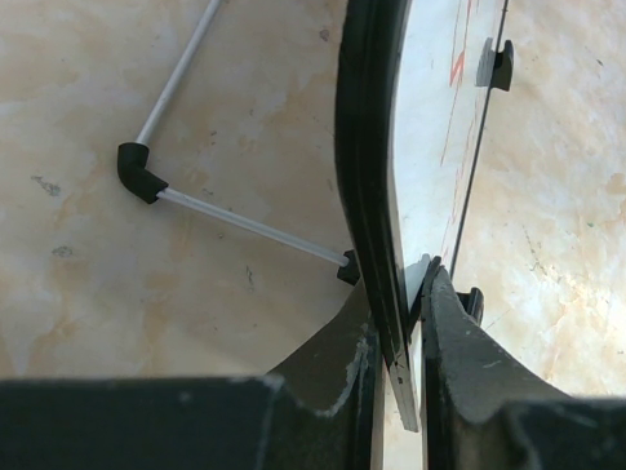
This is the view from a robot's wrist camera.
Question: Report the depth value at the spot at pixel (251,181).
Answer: 25.3 centimeters

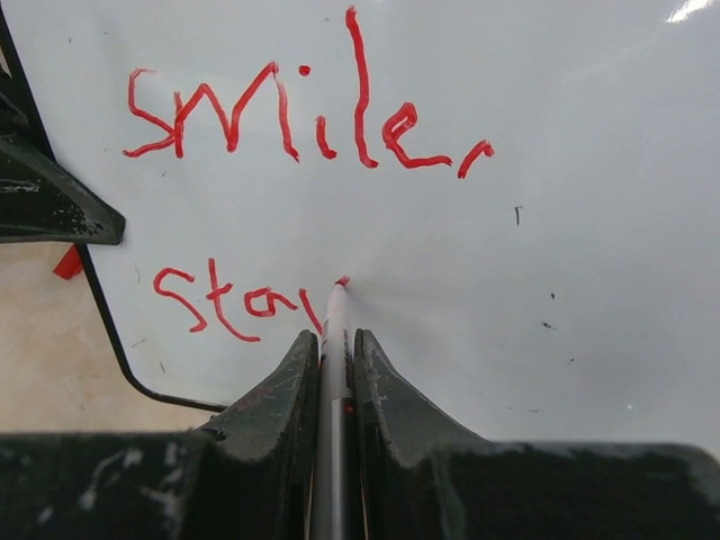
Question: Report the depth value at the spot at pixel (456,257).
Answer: 18.3 centimeters

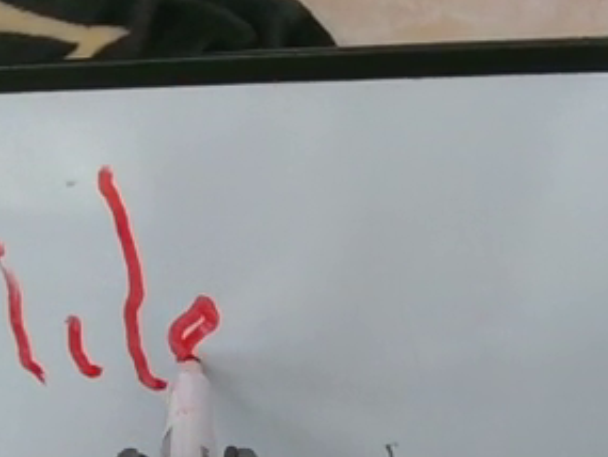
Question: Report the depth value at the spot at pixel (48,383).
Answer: 20.4 centimeters

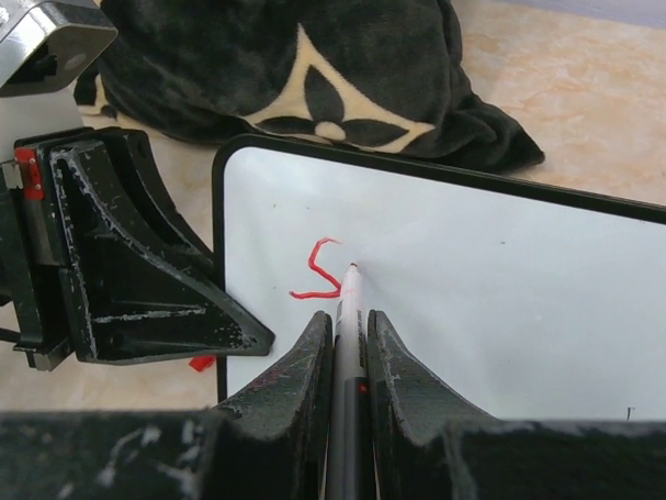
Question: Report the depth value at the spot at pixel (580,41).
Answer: 48.9 centimeters

